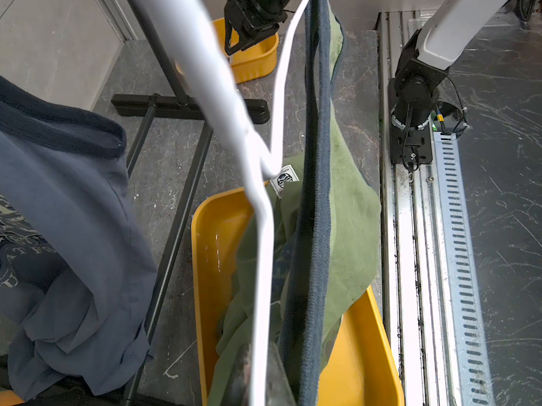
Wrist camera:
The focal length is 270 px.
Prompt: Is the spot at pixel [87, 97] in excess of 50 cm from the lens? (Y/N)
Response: Y

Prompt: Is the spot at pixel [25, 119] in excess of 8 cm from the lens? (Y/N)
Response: Y

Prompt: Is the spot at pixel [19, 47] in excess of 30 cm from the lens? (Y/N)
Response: Y

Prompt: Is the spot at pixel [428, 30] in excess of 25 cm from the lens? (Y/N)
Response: Y

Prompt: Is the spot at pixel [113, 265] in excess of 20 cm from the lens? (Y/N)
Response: Y

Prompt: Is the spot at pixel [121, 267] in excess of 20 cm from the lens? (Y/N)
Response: Y

